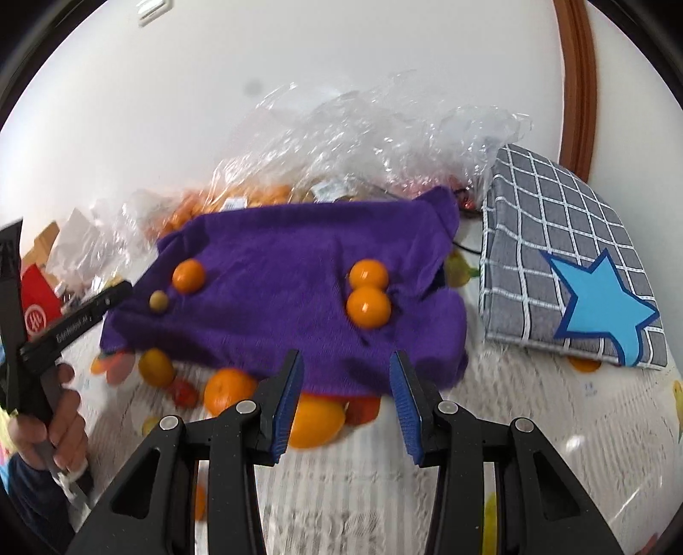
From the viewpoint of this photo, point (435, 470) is 12.4 cm away.
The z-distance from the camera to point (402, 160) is 32.0 cm.
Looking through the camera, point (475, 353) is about 18.0 cm away.
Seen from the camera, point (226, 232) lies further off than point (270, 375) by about 17.0 cm.
